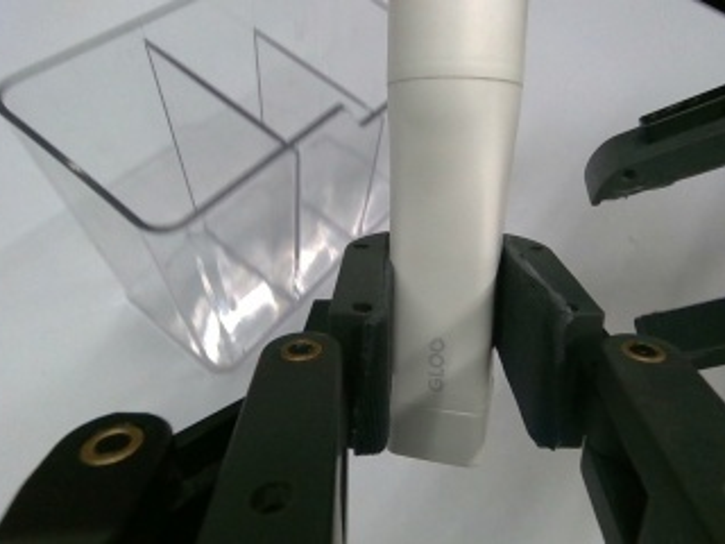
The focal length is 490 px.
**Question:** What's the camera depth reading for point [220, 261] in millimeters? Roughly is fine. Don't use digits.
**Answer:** One hundred thirty-six millimetres.

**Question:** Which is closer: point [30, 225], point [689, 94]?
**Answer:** Point [30, 225].

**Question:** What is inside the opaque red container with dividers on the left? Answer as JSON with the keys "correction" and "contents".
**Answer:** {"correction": "The container is clear and colourless, not opaque red", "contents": "nothing, it looks empty"}

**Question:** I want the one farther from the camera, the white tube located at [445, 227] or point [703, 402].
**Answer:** The white tube located at [445, 227].

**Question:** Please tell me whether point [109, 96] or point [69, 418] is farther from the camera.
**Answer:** Point [69, 418].

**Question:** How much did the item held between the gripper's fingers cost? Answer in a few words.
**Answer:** Can't tell from the photo.

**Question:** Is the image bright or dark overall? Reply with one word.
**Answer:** Bright

